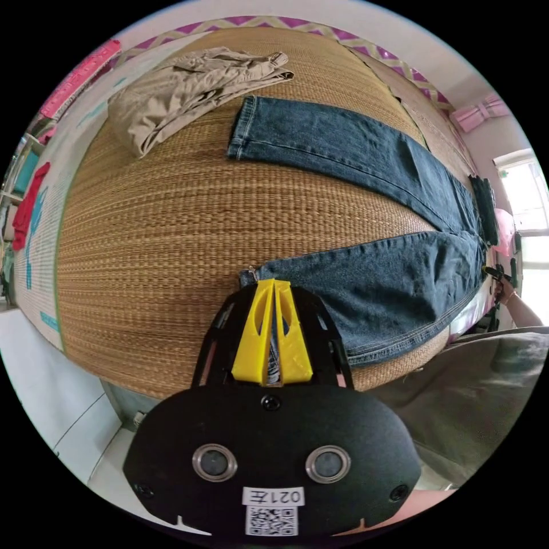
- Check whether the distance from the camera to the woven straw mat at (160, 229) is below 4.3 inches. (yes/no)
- No
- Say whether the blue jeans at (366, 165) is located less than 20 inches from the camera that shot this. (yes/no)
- Yes
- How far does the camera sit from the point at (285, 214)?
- 10.9 inches
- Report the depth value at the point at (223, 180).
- 10.0 inches
